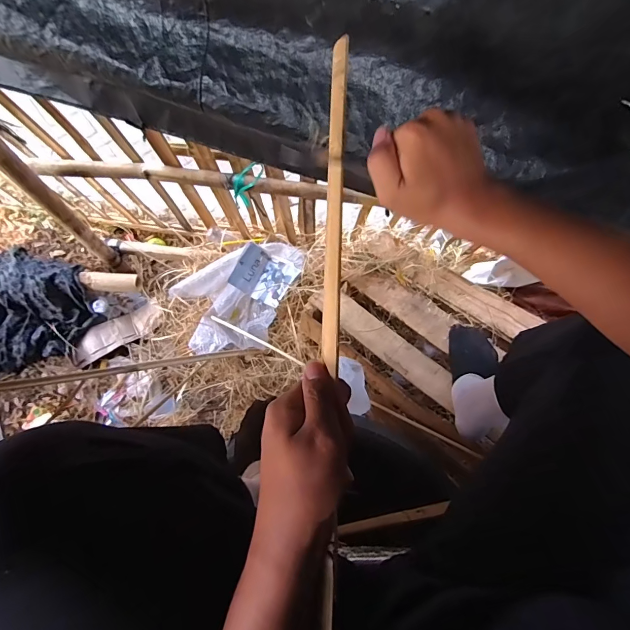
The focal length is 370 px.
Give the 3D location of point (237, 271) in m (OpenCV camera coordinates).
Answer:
(-0.230, -0.130, 1.098)

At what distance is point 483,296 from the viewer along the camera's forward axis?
2.898 feet

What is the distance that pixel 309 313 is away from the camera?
0.885 metres

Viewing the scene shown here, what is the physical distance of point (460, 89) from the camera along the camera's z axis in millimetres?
454

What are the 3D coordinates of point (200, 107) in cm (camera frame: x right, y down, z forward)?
(-16.6, -30.1, 53.9)

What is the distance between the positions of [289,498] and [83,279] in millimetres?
1132

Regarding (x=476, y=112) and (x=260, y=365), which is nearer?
(x=476, y=112)

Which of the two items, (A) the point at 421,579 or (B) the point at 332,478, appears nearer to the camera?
(B) the point at 332,478

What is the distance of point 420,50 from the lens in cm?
42.9

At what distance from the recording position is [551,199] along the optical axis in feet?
1.597

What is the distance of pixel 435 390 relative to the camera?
0.801 metres

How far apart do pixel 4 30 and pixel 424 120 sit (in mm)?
611

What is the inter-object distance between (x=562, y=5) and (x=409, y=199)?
0.240m

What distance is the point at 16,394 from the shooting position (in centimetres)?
112.0

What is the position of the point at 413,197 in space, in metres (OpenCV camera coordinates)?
(0.082, -0.097, 0.308)

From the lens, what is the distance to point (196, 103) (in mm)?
538

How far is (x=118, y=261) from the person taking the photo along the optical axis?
1.213 meters

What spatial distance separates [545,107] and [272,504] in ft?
1.657

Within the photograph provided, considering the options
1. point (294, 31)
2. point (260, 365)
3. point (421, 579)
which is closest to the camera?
point (421, 579)

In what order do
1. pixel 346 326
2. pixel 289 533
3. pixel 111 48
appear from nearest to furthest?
pixel 289 533 < pixel 111 48 < pixel 346 326

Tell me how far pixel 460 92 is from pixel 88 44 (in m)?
0.498

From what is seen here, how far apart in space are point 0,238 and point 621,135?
1.659 meters

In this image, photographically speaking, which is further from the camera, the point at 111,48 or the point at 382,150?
the point at 111,48
